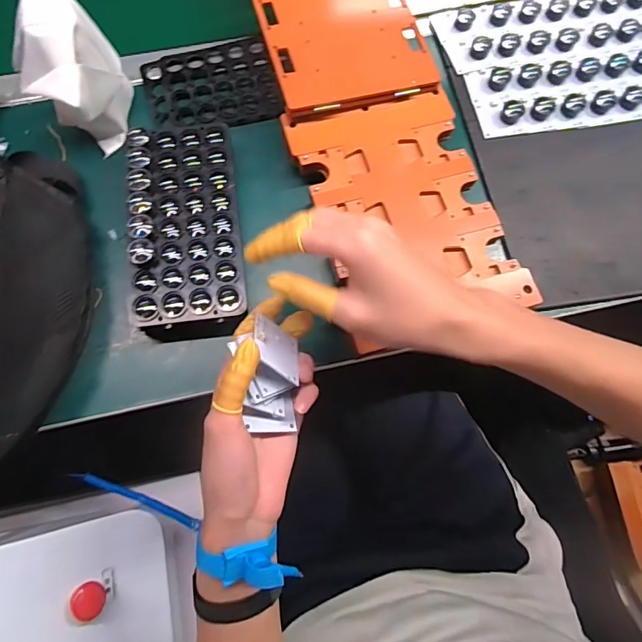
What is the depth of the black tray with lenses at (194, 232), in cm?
43.2
